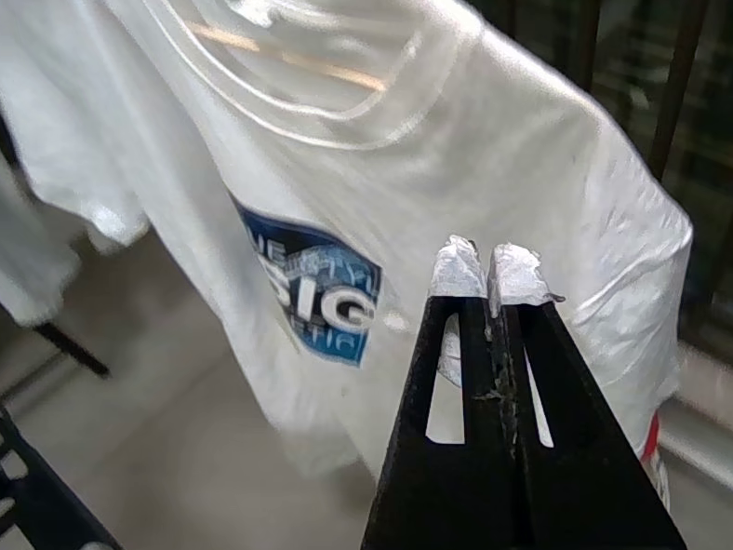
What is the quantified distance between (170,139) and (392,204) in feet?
0.651

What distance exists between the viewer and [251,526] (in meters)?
1.132

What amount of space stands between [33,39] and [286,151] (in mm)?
222

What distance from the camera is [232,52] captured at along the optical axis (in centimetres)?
34.0

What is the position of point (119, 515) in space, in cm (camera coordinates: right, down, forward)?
(-47.4, 46.6, 121.3)

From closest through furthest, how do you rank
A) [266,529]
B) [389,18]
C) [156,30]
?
1. [389,18]
2. [156,30]
3. [266,529]

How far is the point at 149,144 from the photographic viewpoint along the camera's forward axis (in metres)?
0.458

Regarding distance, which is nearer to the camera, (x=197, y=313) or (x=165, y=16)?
(x=165, y=16)

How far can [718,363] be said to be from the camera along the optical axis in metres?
0.872

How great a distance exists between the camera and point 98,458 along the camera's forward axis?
51.37 inches

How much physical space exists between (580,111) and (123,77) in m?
0.317

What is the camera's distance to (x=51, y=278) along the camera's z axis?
1095 millimetres

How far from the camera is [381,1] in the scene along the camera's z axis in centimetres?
26.4

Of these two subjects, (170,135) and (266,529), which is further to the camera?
(266,529)

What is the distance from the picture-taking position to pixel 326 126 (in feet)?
1.092

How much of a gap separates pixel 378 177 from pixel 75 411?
1299mm

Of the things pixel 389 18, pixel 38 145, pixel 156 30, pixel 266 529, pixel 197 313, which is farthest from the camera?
pixel 197 313

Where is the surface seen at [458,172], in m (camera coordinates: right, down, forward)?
(0.047, -0.052, 0.304)

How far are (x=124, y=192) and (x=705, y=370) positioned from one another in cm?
82.4

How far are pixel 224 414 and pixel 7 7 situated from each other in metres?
1.005

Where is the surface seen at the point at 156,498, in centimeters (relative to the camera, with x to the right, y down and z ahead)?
(-40.5, 43.7, 121.7)

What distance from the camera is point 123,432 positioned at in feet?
4.395
